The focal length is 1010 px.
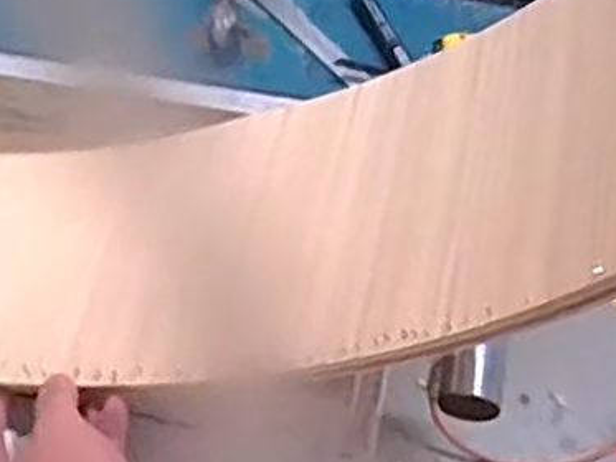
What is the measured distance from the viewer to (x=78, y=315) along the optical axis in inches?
24.60

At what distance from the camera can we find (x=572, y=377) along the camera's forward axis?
1.531 meters

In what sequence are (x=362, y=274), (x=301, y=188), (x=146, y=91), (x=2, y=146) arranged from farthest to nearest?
(x=2, y=146)
(x=146, y=91)
(x=301, y=188)
(x=362, y=274)

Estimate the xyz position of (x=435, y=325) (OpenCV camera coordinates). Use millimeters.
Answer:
(56, 42, 448)

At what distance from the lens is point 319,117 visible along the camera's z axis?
611 millimetres

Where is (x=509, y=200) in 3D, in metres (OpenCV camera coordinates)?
(0.090, -0.014, 0.445)

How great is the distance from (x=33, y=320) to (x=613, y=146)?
0.384 m

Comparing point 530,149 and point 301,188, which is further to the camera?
point 301,188

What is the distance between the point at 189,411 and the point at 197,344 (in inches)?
2.59

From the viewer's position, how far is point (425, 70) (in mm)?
568

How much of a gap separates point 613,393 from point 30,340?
112.4 centimetres

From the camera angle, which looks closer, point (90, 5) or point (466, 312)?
point (466, 312)

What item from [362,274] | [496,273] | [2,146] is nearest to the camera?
[496,273]

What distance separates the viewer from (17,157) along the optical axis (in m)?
0.715

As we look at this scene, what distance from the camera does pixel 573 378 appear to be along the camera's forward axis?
153.0 cm

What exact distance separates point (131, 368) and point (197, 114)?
0.577 feet

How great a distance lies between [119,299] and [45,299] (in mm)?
54

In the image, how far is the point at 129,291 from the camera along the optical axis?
2.030 feet

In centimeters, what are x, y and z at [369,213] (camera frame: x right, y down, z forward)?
(3.3, -0.9, 53.5)

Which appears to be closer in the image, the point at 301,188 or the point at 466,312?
the point at 466,312

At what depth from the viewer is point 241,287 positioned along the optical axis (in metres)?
0.573

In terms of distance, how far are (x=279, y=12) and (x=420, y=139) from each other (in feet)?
0.835

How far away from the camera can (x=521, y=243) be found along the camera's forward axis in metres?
0.424
